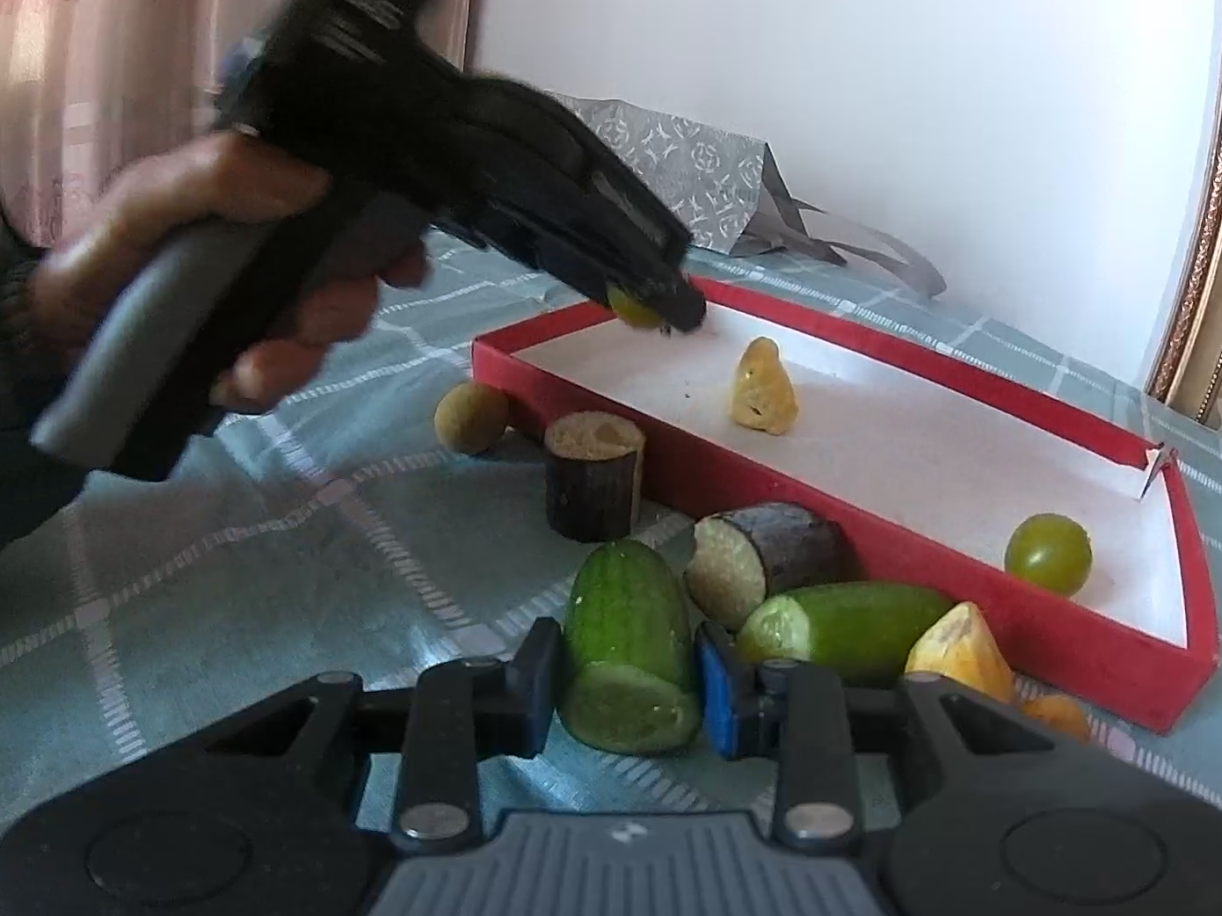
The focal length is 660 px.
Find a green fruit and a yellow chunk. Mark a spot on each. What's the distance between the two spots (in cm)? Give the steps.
Green fruit: pixel (1049, 548), depth: about 20.1 cm
Yellow chunk: pixel (760, 402), depth: about 29.0 cm
Gap across the image: about 11.0 cm
Depth gap = 29.0 - 20.1 = 8.9 cm
Total distance = sqrt(gap across the image^2 + depth gap^2) = sqrt(11.0^2 + 8.9^2) = 14.1 cm
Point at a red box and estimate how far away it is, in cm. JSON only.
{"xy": [1034, 446], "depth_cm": 31.4}
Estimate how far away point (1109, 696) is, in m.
0.16
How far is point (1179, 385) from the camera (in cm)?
49.7
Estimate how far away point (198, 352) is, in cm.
14.3
